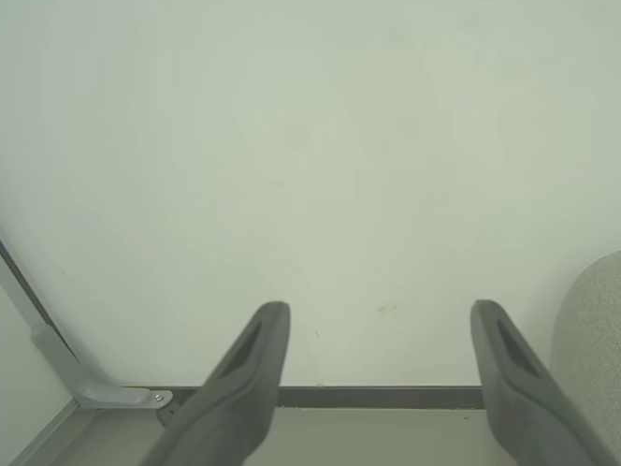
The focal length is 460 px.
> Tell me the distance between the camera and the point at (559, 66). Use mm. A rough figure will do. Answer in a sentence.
That's 465 mm.
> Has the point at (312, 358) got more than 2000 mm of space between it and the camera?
no
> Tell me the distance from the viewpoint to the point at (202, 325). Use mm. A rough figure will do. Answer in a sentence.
The camera is 834 mm from the point at (202, 325).
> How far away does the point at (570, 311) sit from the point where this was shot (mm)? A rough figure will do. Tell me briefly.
444 mm.
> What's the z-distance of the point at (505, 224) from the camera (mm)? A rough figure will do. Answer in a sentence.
That's 560 mm.
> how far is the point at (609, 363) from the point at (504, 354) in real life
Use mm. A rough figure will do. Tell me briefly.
Estimated: 325 mm.
